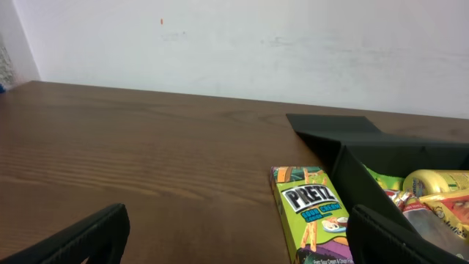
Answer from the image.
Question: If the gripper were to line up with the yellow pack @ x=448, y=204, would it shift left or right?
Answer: right

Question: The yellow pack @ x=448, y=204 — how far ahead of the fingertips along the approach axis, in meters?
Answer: 0.134

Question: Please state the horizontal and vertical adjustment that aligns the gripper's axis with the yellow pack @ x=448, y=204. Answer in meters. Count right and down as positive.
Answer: (0.241, 0.118)

